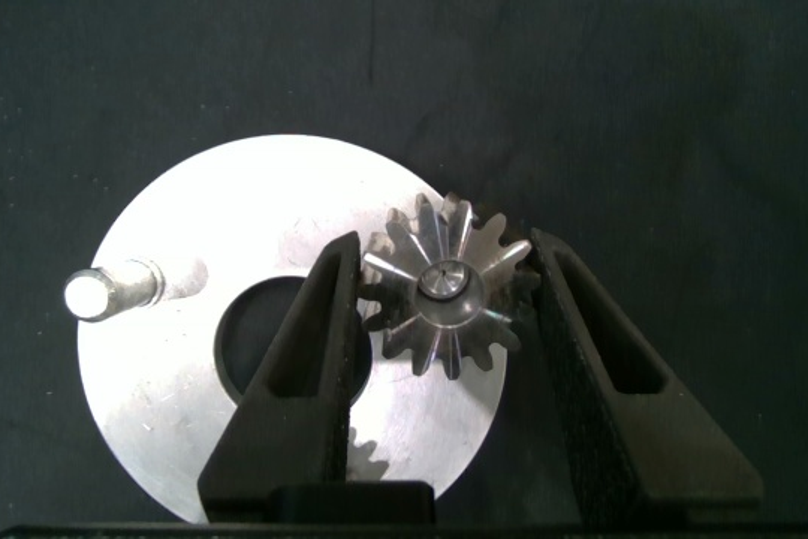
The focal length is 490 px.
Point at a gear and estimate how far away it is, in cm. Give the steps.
Pixel: (439, 264)
Edges: (435, 358), (452, 195)
Apparent size = √((452 - 435)² + (358 - 195)²) = 164 px
Real size ≈ 3.8 cm
Depth = focal length × real size / apparent size = 490 × 3.8 / 164 = 11.4 cm
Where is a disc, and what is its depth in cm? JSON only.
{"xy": [232, 223], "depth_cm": 15.1}
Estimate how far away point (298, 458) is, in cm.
6.6
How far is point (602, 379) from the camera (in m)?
0.078
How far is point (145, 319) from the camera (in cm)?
15.4
